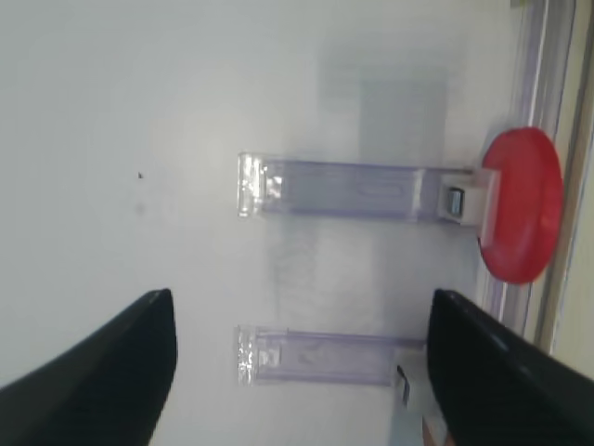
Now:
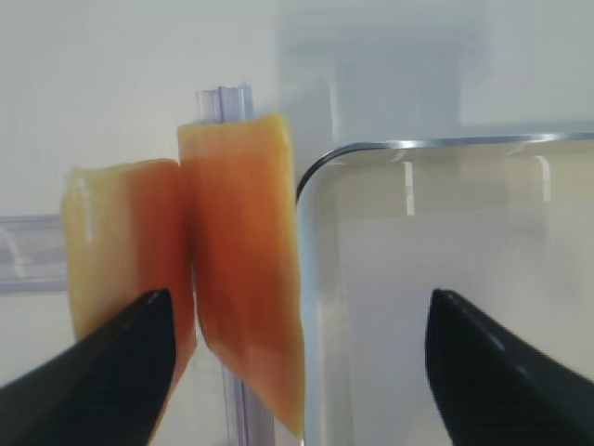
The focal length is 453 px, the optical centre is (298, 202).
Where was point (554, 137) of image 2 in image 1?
out of view
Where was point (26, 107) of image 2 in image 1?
out of view
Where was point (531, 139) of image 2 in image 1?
out of view
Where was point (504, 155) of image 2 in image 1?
out of view
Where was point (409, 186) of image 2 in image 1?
out of view
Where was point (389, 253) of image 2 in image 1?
out of view
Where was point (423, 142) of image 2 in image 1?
out of view
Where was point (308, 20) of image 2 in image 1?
out of view
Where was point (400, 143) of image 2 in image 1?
out of view
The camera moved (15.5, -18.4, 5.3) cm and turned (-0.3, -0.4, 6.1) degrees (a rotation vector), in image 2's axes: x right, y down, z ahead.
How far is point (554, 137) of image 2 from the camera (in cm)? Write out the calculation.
Match in image 1: out of view, so can't triangulate
Depth ≈ 18.6 cm
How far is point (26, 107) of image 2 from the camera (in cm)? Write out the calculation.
Match in image 1: out of view, so can't triangulate
Depth ≈ 18.9 cm
